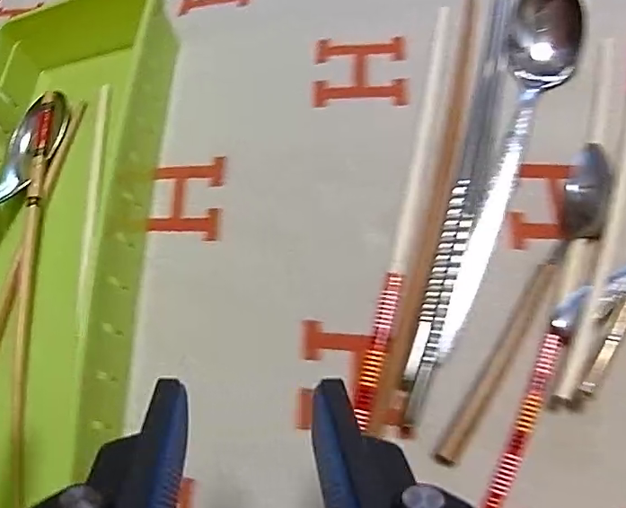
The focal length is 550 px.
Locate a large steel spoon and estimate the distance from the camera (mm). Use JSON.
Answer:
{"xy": [539, 56], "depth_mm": 236}

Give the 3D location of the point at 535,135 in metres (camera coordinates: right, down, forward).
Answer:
(0.103, -0.053, 0.235)

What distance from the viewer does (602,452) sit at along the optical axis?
7.15 inches

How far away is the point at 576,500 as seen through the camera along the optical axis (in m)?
0.177

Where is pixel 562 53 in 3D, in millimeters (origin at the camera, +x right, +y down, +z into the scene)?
(122, -95, 233)

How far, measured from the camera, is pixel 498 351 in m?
0.205

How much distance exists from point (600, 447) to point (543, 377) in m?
0.037

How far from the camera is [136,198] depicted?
24.6cm

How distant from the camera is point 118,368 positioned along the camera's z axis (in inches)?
8.70

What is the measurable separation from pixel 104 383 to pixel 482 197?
17.6 centimetres

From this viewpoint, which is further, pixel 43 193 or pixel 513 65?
pixel 43 193

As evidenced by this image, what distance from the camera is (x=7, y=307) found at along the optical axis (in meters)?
0.252

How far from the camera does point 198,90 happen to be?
284 millimetres

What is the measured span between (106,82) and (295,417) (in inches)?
8.75

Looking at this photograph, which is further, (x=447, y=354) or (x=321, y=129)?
(x=321, y=129)

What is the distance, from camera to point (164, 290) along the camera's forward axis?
0.244 metres

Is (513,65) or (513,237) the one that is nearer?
(513,237)

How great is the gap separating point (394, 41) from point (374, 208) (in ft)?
0.318
